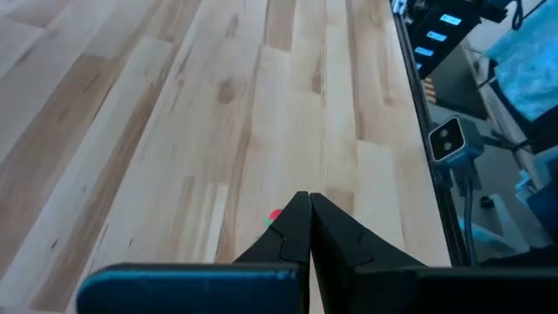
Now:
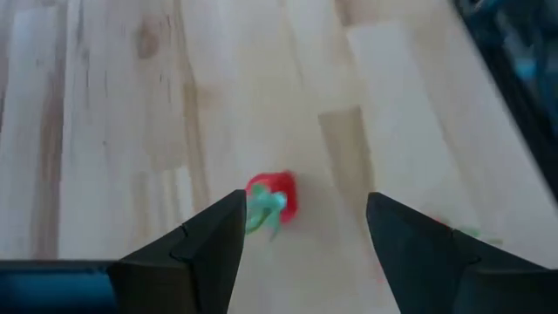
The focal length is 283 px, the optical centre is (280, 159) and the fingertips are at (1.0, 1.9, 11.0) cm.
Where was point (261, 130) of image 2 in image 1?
[286, 180]
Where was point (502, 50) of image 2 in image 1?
[449, 192]
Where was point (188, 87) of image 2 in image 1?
[245, 132]
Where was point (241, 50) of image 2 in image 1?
[287, 124]
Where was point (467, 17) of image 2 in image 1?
[432, 165]
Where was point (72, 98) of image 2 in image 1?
[161, 106]
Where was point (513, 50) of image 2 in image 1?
[453, 197]
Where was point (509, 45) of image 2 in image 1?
[452, 193]
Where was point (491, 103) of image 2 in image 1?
[434, 224]
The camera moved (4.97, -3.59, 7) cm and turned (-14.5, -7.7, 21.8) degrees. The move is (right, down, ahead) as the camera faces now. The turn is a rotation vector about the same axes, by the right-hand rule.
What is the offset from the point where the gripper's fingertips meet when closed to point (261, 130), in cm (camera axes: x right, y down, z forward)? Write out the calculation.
In image 1: (286, 180)
Lens distortion: small
With the camera's turn undone = (286, 180) rotated by (14.5, 7.7, -21.8) degrees = (318, 98)
Shift in x = 318 − 261 = 57 px
Pixels from centre = 318 − 280 = 38 px
Depth = (focal length × move right − pixels from centre × move ahead) / shift = (283 × 4.97 − 38 × 7) / 57 = (1406.51 − 266) / 57 = 1140.51 / 57 = 20.0 cm
Right of the camera = (x − centre x) × depth / focal length = (261 − 280) × 20.0 / 283 = -1.3 cm
Down from the camera = (y − centre y) × depth / focal length = (130 − 159) × 20.0 / 283 = -2.0 cm
Offset = (right, down, depth) − fingertips = (-1.3, -2.0, 20.0) − (1.0, 1.9, 11.0) = (-2.3, -3.9, 9.0) cm
Would closing now pinch that exact spot? no
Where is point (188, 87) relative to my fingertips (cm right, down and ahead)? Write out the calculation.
In image 1: (245, 132)
Lens distortion: small
With the camera's turn undone = (245, 132) rotated by (14.5, 7.7, -21.8) degrees = (260, 67)
Shift in x = 260 − 188 = 72 px
Pixels from centre = 260 − 280 = -20 px
Depth = (focal length × move right − pixels from centre × move ahead) / shift = (283 × 4.97 − (-20) × 7) / 72 = (1406.51 − (-140)) / 72 = 1546.51 / 72 = 21.5 cm
Right of the camera = (x − centre x) × depth / focal length = (188 − 280) × 21.5 / 283 = -7.0 cm
Down from the camera = (y − centre y) × depth / focal length = (87 − 159) × 21.5 / 283 = -5.5 cm
Offset = (right, down, depth) − fingertips = (-7.0, -5.5, 21.5) − (1.0, 1.9, 11.0) = (-8.0, -7.4, 10.5) cm
Would closing now pinch that exact spot? no
